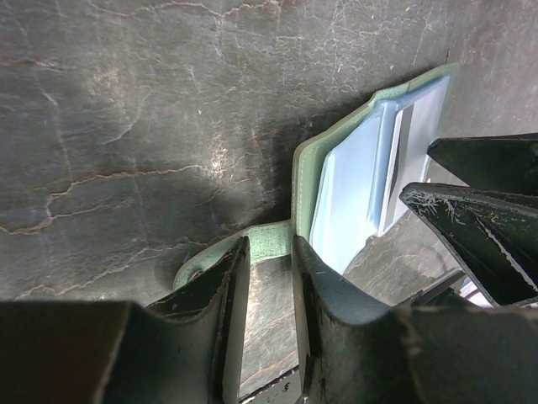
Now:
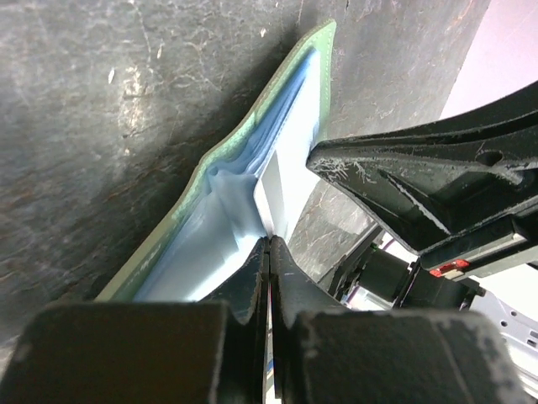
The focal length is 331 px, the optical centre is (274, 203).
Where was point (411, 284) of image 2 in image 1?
hidden
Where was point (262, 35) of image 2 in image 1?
[391, 69]
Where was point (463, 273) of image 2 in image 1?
out of view
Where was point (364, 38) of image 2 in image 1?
[457, 83]
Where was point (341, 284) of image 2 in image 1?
hidden
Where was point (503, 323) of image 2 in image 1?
out of view
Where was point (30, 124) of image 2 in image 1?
[281, 94]
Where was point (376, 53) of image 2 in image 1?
[466, 97]
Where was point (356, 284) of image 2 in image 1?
hidden
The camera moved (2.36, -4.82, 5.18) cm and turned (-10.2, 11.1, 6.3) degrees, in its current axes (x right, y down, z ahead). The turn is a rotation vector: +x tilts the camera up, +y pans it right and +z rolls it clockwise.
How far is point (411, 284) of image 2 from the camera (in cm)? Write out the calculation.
Match in image 1: hidden, so can't triangulate
Estimated depth ~ 43.0 cm
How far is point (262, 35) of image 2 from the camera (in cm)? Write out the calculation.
Match in image 1: (391, 69)
Lens distortion: small
Without the rotation = (391, 69) rotated by (10.2, -11.1, -6.3) degrees = (311, -7)
Shift in x = 311 - 262 = 49 px
Pixels from centre = 311 - 274 = 37 px
Depth = (focal length * move right - pixels from centre * move ahead) / shift = (331 * 2.36 - 37 * 5.18) / 49 = (781.16 - 191.66) / 49 = 589.5 / 49 = 12.0 cm
